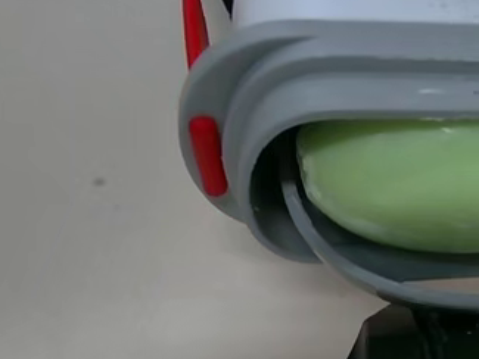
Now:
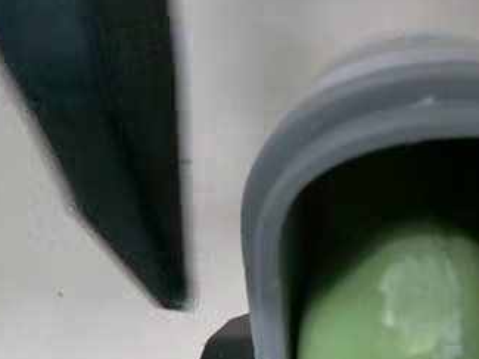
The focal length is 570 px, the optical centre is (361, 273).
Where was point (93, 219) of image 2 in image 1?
moved
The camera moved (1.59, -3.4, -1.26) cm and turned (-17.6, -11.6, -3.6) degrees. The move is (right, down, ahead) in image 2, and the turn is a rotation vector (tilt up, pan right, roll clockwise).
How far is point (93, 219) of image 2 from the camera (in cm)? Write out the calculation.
In image 1: it moved, so can't triangulate
Depth by eye: about 6.4 cm
